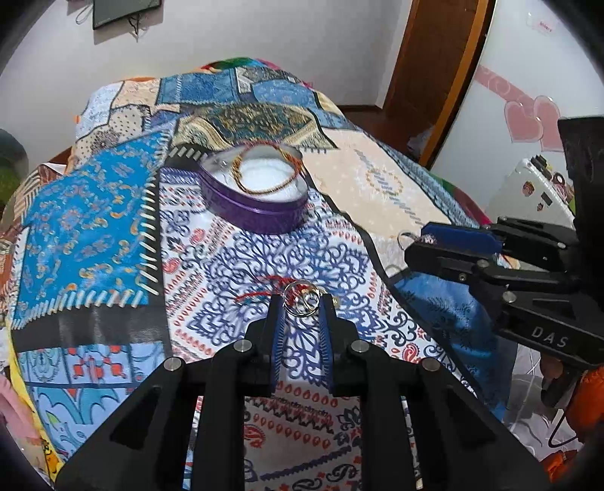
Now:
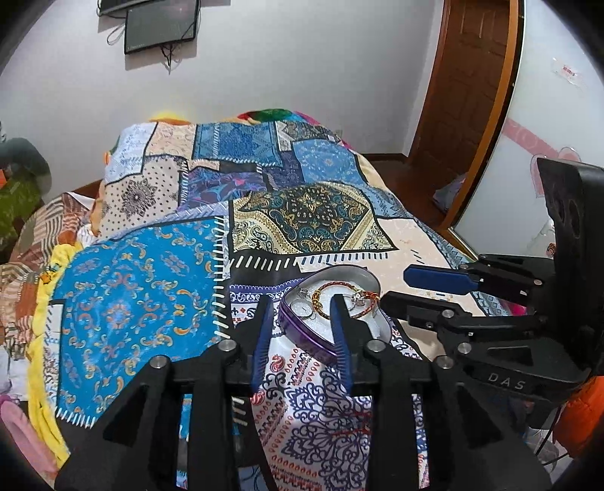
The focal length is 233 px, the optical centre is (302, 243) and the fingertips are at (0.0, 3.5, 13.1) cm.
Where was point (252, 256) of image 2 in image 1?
[186, 148]
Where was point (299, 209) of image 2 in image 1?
[237, 116]
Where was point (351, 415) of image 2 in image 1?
[264, 282]
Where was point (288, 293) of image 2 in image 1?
[211, 166]
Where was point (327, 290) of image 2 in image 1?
[247, 161]
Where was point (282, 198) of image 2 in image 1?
[222, 108]
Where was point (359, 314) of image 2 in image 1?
[281, 184]
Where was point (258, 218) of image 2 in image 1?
[195, 122]
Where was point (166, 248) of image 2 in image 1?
[118, 160]
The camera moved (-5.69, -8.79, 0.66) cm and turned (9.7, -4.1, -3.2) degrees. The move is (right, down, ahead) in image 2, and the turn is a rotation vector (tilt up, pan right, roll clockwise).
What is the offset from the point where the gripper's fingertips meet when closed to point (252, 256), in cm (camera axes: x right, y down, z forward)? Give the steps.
Match in image 1: (186, 148)
Lens distortion: too large to triangulate
Depth ≈ 23.9 cm
Right of the camera = (x - centre x) × depth / focal length = (252 - 302) × 23.9 / 233 = -5.1 cm
Down from the camera = (y - centre y) × depth / focal length = (256 - 243) × 23.9 / 233 = 1.3 cm
Offset = (right, down, depth) - fingertips = (-5.1, 1.3, 23.9) - (0.0, 3.5, 13.1) = (-5.1, -2.2, 10.8) cm
Would the fingertips close on that exact spot? no
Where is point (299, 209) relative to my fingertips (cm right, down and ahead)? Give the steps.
Match in image 1: (237, 116)
Lens distortion: too large to triangulate
Depth ≈ 31.1 cm
Right of the camera = (x - centre x) × depth / focal length = (299 - 302) × 31.1 / 233 = -0.4 cm
Down from the camera = (y - centre y) × depth / focal length = (209 - 243) × 31.1 / 233 = -4.5 cm
Offset = (right, down, depth) - fingertips = (-0.4, -4.5, 31.1) - (0.0, 3.5, 13.1) = (-0.4, -8.0, 18.0) cm
Would the fingertips close on that exact spot? no
